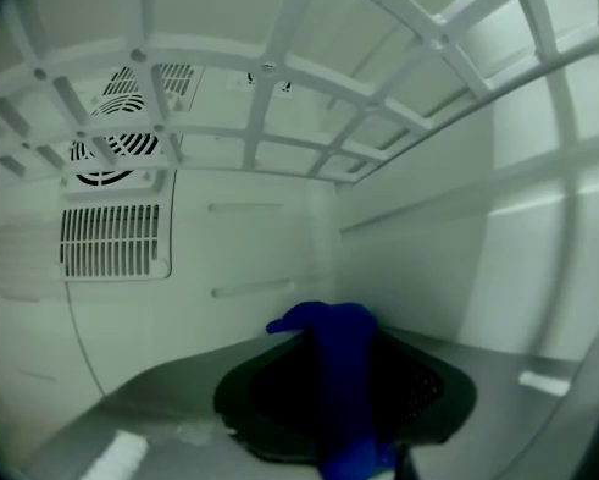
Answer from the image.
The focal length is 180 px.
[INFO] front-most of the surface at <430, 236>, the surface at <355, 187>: The surface at <430, 236>.
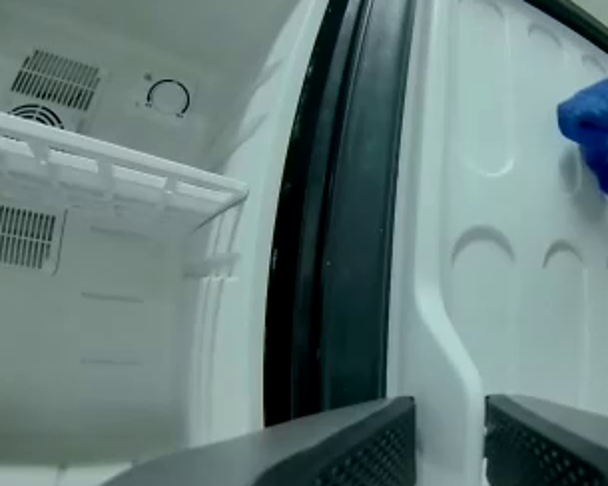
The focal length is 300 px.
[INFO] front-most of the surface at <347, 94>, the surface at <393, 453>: The surface at <393, 453>.
